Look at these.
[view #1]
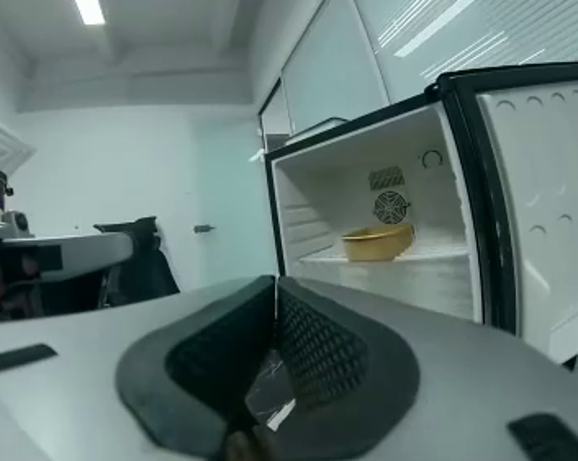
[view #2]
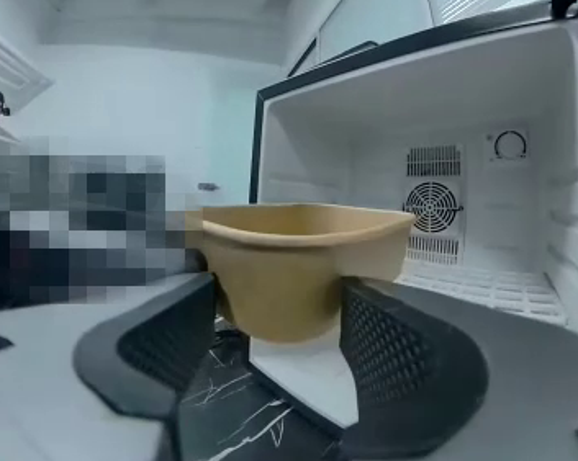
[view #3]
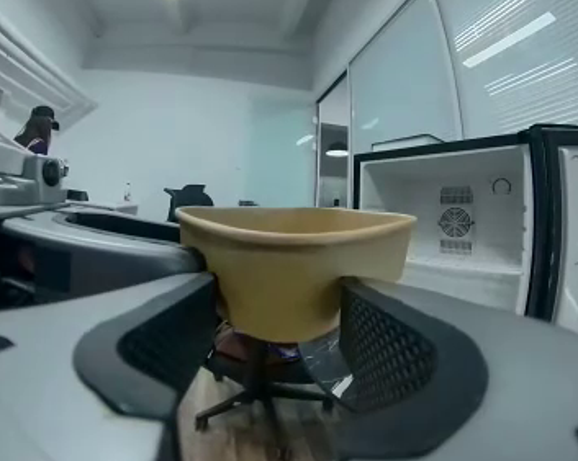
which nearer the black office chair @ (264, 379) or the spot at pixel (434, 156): spot at pixel (434, 156)
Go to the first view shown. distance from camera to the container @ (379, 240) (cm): 44.8
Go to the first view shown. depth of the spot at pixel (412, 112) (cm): 34.5
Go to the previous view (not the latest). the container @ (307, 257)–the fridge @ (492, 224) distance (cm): 37.0
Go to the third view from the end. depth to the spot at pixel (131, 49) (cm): 226.2
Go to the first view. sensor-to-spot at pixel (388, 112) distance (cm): 37.0
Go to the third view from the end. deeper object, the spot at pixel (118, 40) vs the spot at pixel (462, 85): spot at pixel (118, 40)
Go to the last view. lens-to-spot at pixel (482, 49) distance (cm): 72.2
